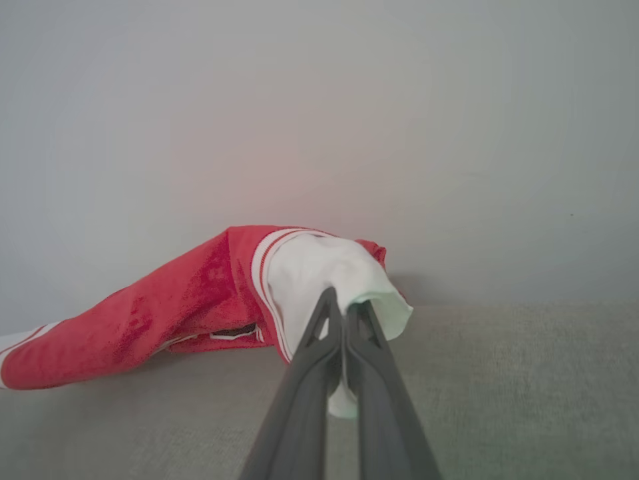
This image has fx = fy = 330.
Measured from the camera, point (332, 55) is eleven inches away.
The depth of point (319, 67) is twelve inches.
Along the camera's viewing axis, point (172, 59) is thirteen inches out.
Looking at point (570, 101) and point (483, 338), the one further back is point (570, 101).
